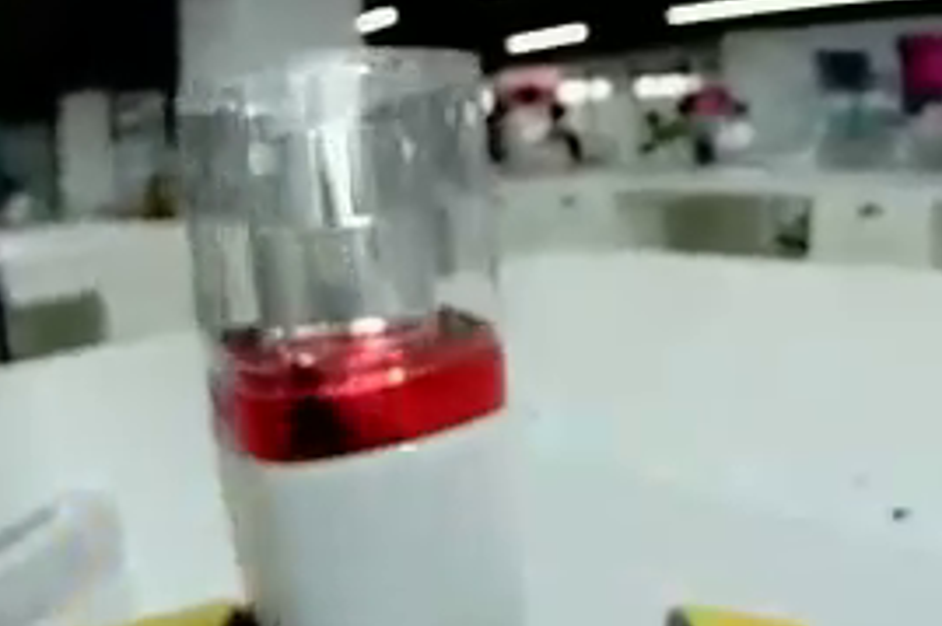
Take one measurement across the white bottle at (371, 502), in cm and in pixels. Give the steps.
True size ≈ 3.8 cm
Opposite edges: (230, 516), (509, 489)
Size in the image = √((509 − 230)² + (516 − 489)²) = 280 px
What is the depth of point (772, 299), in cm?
72.2
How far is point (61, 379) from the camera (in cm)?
59.8
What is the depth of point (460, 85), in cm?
8.7
